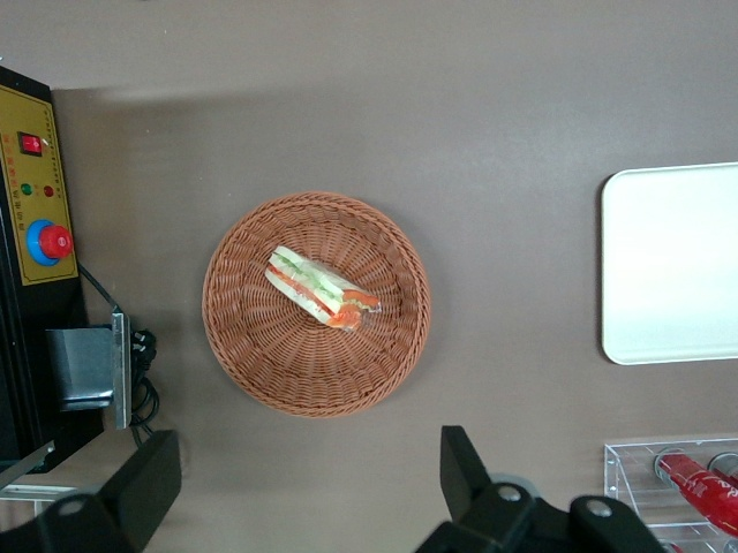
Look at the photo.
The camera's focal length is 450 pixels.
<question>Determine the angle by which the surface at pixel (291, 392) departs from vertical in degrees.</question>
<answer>Approximately 40°</answer>
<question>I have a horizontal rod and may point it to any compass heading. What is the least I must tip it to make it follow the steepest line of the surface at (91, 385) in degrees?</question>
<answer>Approximately 16°</answer>
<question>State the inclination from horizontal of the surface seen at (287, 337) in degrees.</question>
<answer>Approximately 1°</answer>
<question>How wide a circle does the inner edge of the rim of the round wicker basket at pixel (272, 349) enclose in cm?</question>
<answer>Approximately 27.3 cm</answer>
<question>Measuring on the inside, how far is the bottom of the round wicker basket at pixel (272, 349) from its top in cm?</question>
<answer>Approximately 4.0 cm</answer>
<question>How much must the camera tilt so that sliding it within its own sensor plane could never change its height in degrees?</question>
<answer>Approximately 7°</answer>
